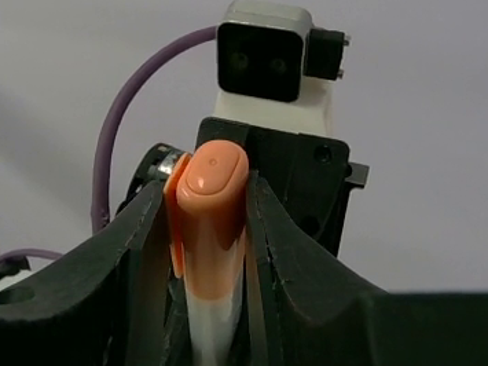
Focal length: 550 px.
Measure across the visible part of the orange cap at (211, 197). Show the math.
True size: about 4.2 cm
Endpoints: (206, 299), (214, 141)
Size in pixels = sqrt((214 - 206)^2 + (299 - 141)^2) = 158 px
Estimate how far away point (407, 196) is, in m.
0.644
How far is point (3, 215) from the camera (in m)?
0.750
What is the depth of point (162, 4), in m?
0.671
